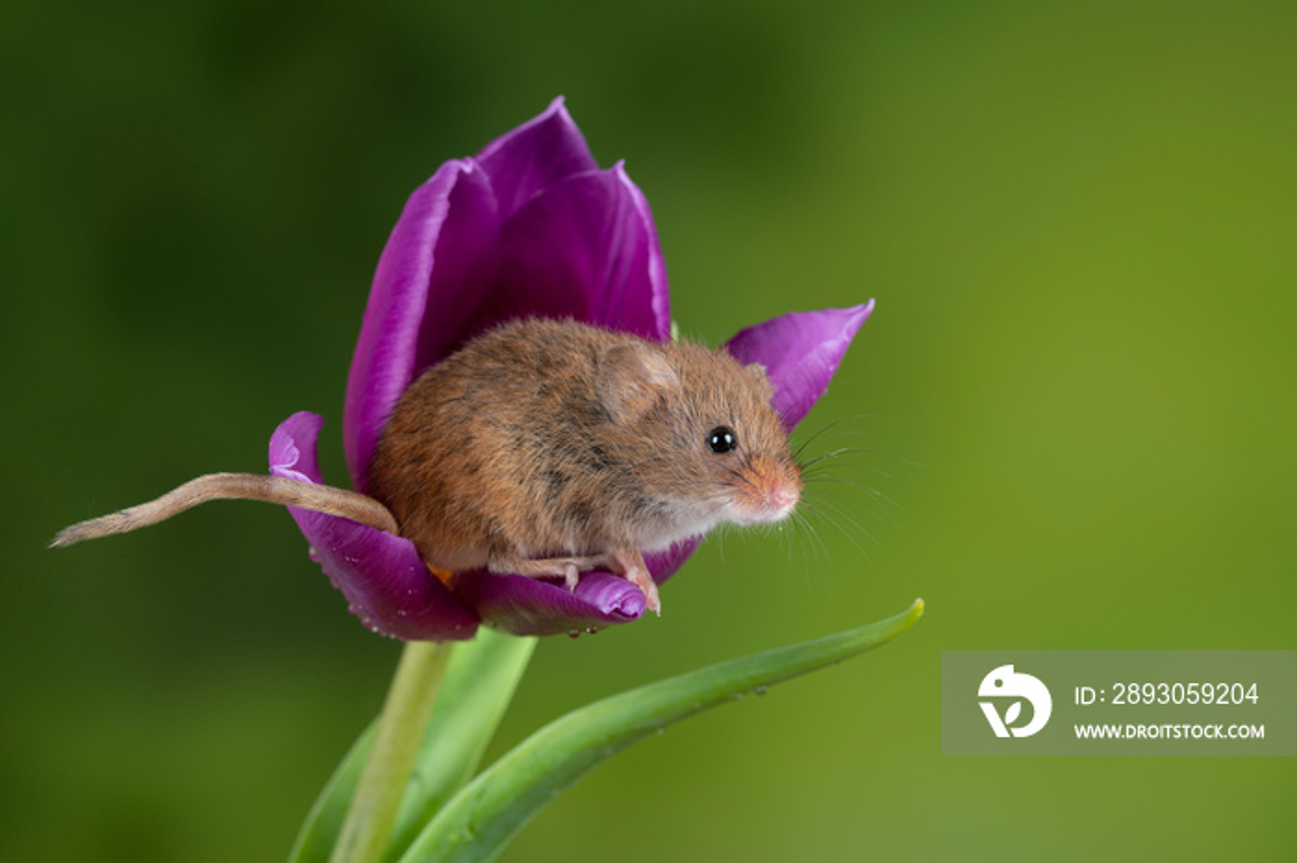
From the viewpoint of this photo, the harvest mouse at pixel (547, 458) is 10 in away.
